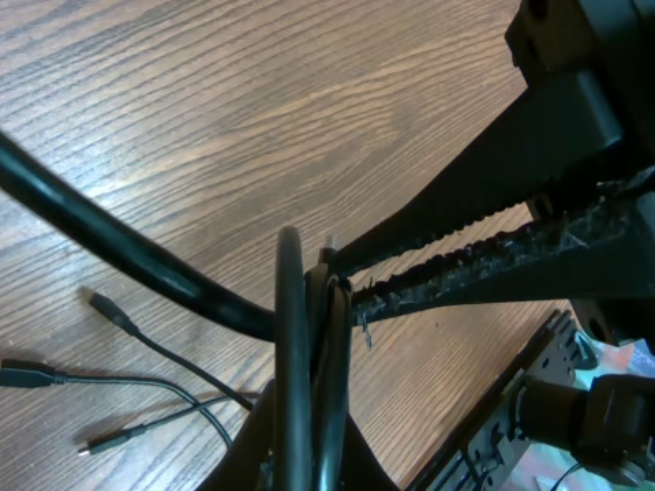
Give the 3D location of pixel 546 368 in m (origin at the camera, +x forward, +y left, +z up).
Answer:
(0.529, -0.256, -0.145)

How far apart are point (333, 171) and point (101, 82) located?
19.9cm

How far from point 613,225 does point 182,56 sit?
327 mm

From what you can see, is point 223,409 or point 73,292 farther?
point 223,409

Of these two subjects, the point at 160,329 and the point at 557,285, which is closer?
the point at 557,285

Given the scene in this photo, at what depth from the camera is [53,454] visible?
0.268 m

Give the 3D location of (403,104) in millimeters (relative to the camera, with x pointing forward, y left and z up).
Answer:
(460, -77, 145)

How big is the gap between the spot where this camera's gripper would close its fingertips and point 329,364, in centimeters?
2.0

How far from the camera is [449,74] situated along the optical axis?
0.504m

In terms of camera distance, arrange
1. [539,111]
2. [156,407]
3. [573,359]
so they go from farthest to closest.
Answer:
1. [573,359]
2. [156,407]
3. [539,111]

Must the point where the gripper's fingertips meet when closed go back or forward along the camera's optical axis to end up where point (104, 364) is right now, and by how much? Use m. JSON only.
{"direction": "forward", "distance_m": 0.193}

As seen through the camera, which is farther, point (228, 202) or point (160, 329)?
point (228, 202)

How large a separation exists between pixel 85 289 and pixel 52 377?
5.7 cm

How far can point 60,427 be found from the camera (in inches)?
10.68

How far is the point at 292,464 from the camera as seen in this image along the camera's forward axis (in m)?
0.060

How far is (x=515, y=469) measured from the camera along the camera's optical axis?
19.18 inches

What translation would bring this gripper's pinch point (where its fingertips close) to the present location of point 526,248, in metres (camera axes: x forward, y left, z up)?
(0.002, -0.048, 0.033)

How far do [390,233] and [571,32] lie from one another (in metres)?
0.057

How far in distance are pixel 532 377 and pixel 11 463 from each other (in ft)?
1.608

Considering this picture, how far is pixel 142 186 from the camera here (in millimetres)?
310

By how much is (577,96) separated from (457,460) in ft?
1.416

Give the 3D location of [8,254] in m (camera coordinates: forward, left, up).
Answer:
(0.262, 0.196, -0.005)

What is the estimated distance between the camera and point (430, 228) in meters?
0.104

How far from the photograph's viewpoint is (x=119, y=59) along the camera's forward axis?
30.7cm

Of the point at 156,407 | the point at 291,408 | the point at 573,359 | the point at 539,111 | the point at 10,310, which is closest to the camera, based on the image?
the point at 291,408

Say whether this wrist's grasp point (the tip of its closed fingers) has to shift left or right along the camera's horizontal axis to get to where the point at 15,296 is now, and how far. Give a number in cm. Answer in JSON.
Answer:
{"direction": "left", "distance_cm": 18.7}

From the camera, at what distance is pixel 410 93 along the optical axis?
18.39 inches
